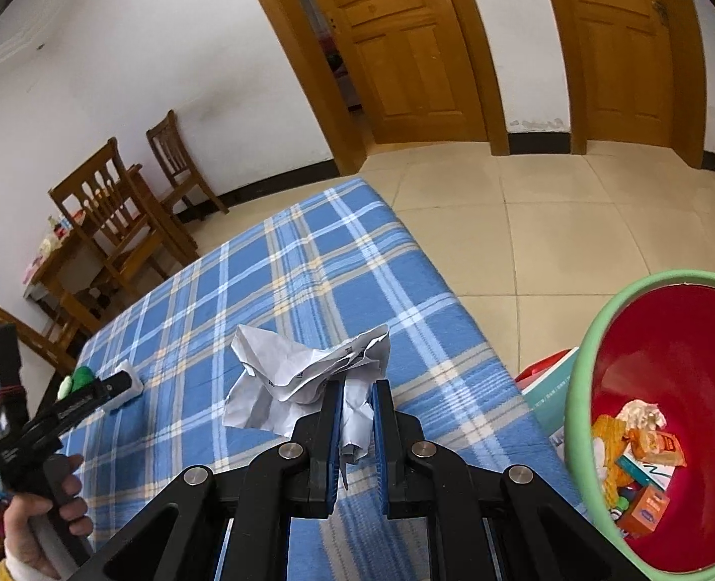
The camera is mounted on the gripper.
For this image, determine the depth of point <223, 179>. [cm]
201.1
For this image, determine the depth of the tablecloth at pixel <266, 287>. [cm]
27.7
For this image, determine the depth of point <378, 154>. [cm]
187.0
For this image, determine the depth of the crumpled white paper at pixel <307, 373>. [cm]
11.9
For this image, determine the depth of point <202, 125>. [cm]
168.0
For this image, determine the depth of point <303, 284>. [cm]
25.9
